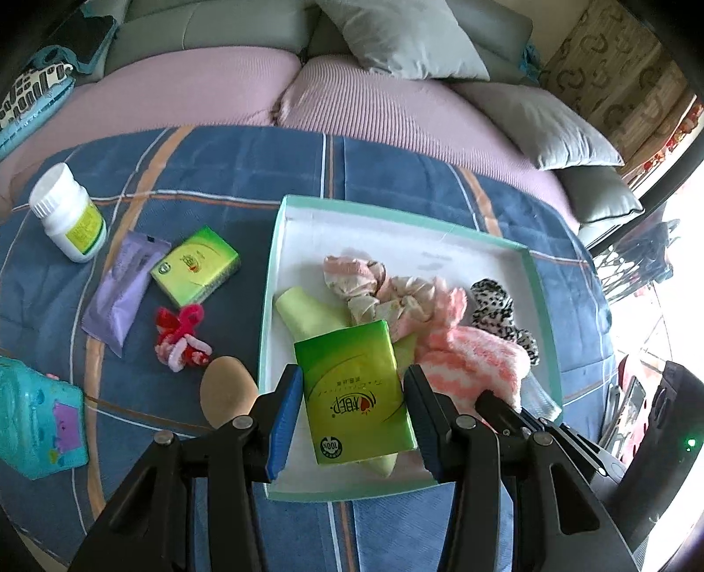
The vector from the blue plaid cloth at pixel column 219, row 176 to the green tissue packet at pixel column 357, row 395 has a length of 26.0cm.
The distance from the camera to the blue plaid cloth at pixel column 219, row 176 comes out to 24.1cm.
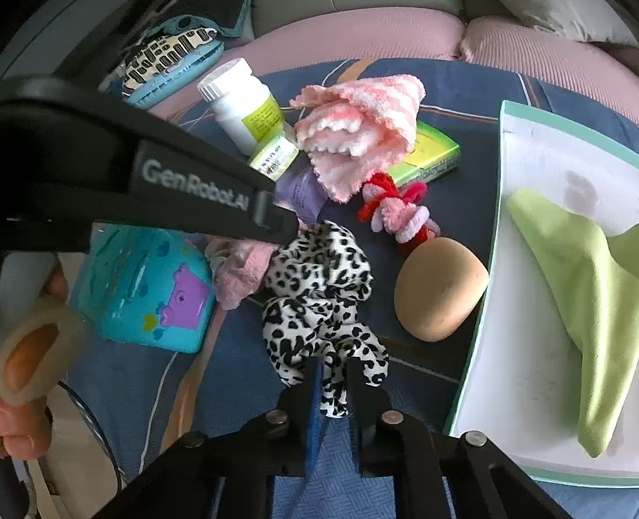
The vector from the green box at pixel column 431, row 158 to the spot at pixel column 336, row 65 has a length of 26.8cm.
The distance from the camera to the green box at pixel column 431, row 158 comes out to 15.6cm.
